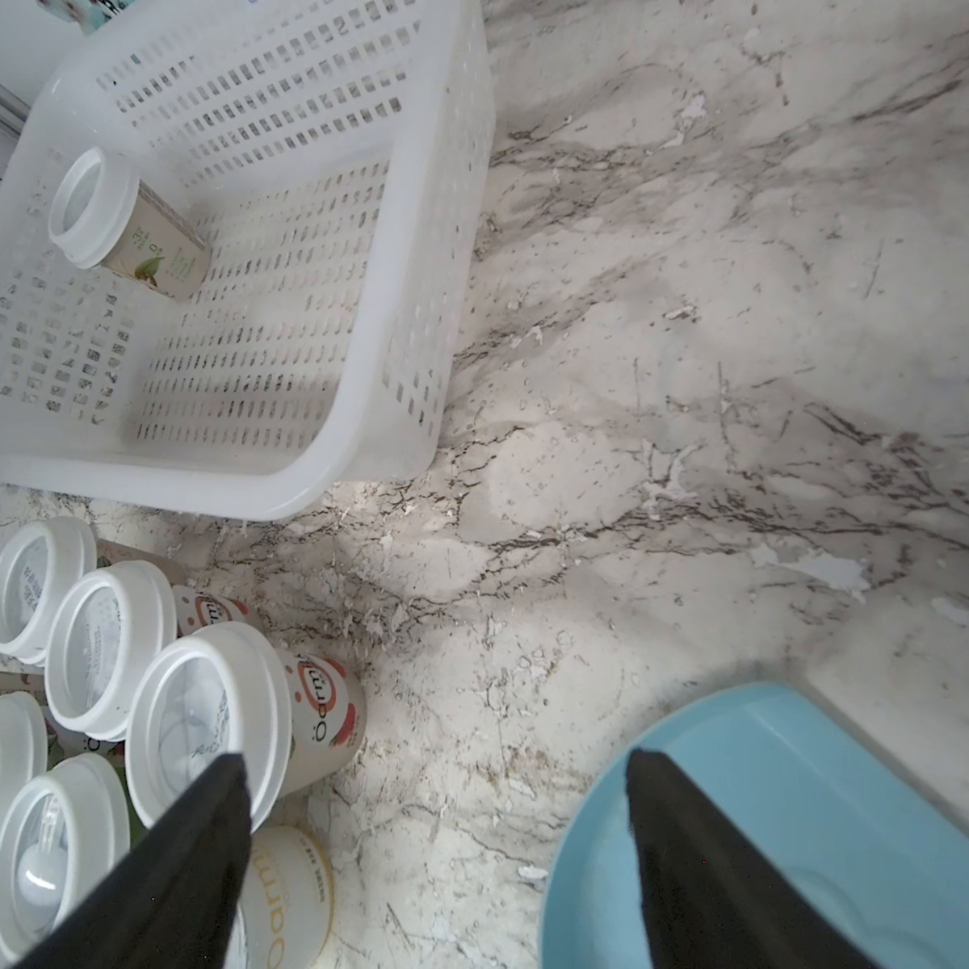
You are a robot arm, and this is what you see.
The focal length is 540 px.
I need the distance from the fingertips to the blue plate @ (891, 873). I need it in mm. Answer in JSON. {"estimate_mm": 148}
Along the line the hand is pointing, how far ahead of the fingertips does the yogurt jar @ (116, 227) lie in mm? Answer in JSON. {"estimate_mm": 295}
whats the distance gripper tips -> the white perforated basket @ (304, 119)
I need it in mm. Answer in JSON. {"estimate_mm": 361}
